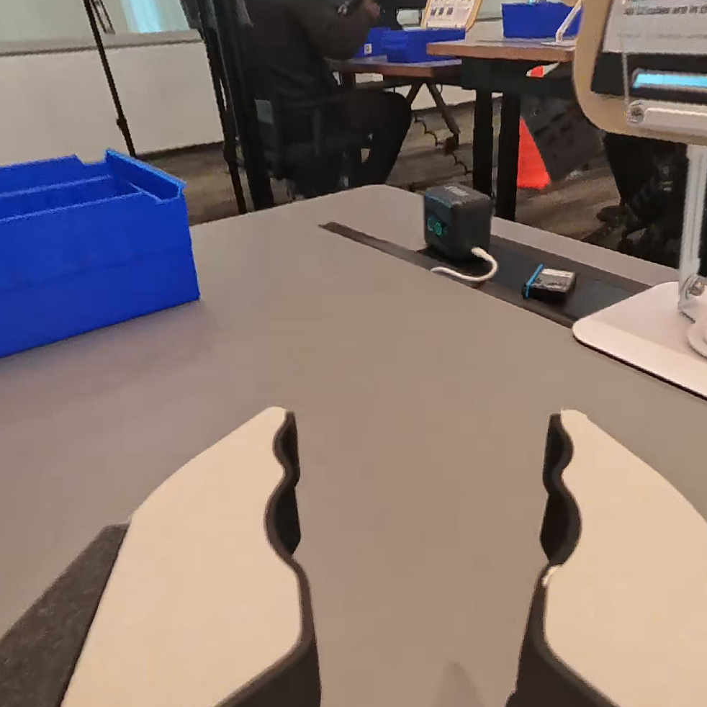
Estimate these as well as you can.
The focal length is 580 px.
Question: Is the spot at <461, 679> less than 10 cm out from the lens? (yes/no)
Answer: No

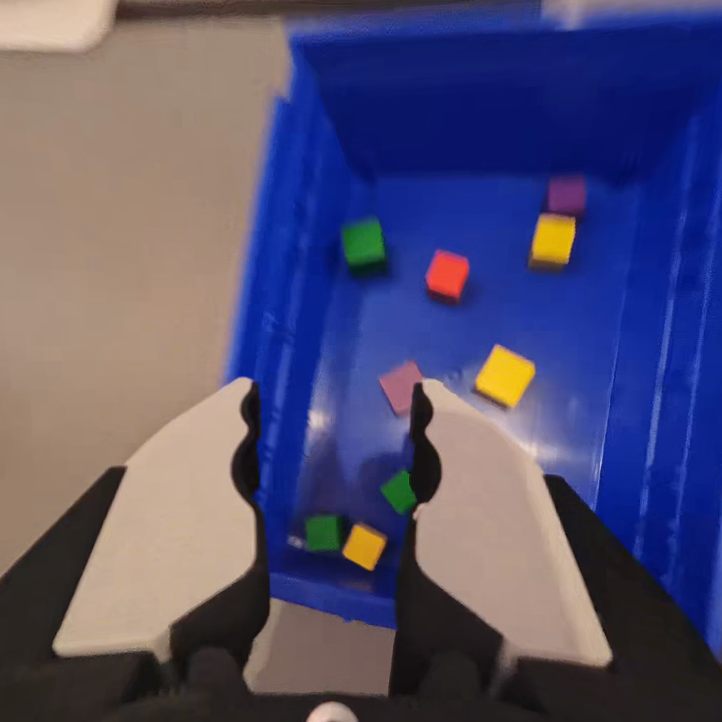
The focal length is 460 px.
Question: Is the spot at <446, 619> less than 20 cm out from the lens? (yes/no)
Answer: Yes

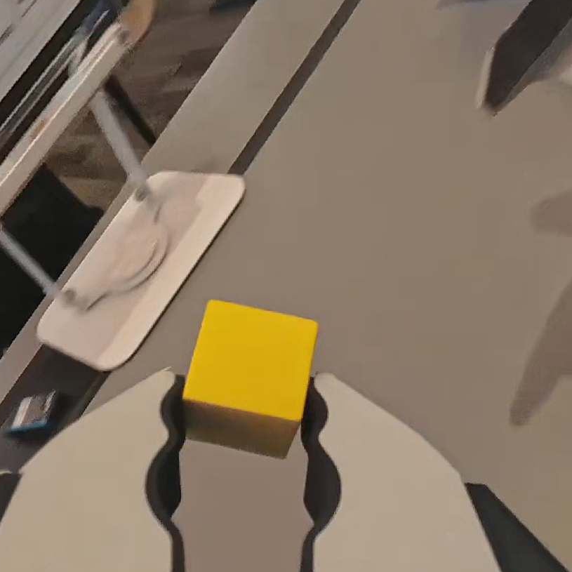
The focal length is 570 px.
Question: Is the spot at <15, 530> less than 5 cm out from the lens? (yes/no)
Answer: No

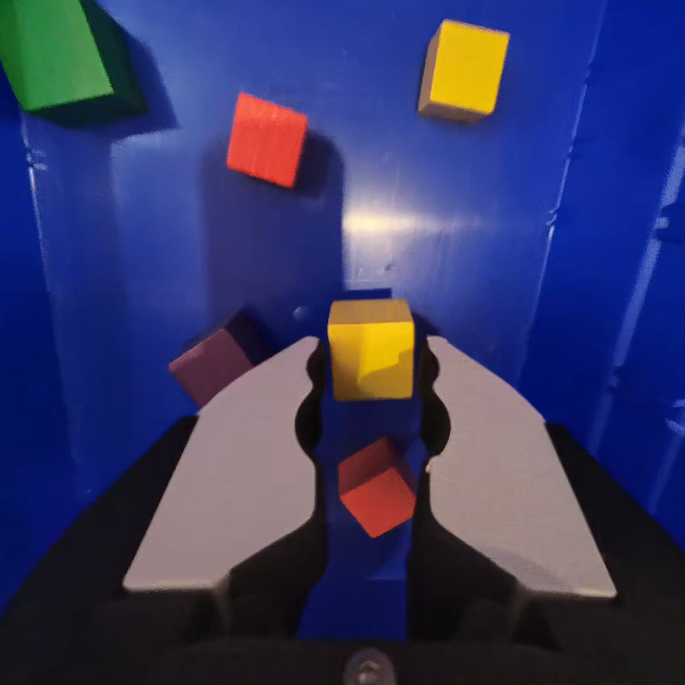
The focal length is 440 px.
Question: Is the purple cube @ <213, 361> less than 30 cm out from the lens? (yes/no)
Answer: Yes

